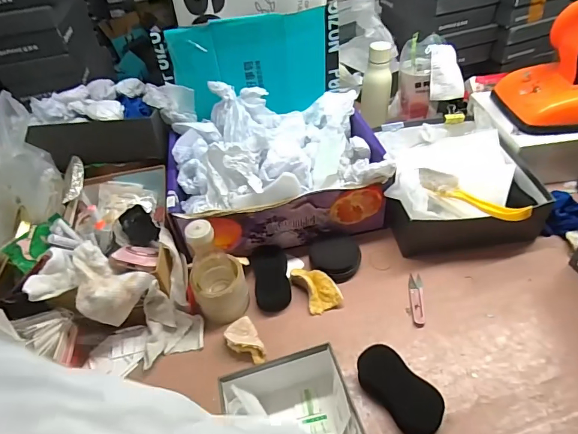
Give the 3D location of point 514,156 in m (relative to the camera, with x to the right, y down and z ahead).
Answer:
(0.446, -0.119, 0.783)

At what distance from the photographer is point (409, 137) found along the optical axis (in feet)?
3.00

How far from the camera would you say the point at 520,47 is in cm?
102.9

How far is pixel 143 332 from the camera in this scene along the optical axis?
66.3cm

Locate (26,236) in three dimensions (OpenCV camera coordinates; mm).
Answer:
(-451, 33, 679)

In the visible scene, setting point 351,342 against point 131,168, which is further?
point 131,168

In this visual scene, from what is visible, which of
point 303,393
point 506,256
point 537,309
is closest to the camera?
point 303,393

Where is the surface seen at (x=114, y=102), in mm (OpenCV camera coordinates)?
(-370, -244, 842)

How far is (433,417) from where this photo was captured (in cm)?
52.4

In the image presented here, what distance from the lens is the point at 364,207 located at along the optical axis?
0.73 metres

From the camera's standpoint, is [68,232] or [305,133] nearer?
[68,232]

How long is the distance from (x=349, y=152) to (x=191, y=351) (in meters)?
0.46

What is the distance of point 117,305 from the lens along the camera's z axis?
599 millimetres

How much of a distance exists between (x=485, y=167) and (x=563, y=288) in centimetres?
27.7

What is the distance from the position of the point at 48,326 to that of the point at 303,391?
393 millimetres

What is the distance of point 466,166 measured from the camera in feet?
2.79

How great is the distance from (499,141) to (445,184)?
0.20m

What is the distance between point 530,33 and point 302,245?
2.699 ft

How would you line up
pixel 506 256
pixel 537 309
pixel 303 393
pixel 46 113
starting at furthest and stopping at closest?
pixel 46 113, pixel 506 256, pixel 537 309, pixel 303 393

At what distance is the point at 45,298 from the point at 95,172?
32.6cm

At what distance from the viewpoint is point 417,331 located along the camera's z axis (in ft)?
2.07

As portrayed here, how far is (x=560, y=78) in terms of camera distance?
0.78 metres

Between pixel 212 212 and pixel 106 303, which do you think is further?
pixel 212 212
